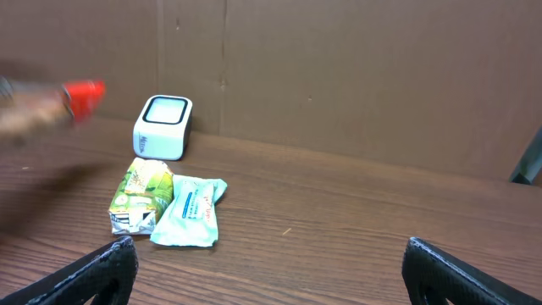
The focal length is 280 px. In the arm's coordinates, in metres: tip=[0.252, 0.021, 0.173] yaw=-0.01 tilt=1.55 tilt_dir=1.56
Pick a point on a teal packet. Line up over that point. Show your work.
Teal packet: pixel (187, 228)
Where the gripper would land: below the image
Gap right in the image: about -0.079 m
Gap up in the image: about 0.184 m
Image right, in the arm's axes = (cos(yaw), sin(yaw)) = (cos(-0.01), sin(-0.01)) = (1.000, -0.010)
Image up, in the arm's axes = (-sin(yaw), cos(yaw)) = (0.010, 1.000)
Move = gap right * image right + gap up * image up = -0.079 * (1.000, -0.010) + 0.184 * (0.010, 1.000) = (-0.077, 0.185) m
New position = tip + move = (0.252, 0.021) + (-0.077, 0.185) = (0.175, 0.206) m
Length of the move = sqrt((-0.077)^2 + 0.185^2) = 0.200 m
Lined up already (within 0.02 m)? 0.200 >= 0.02, so no
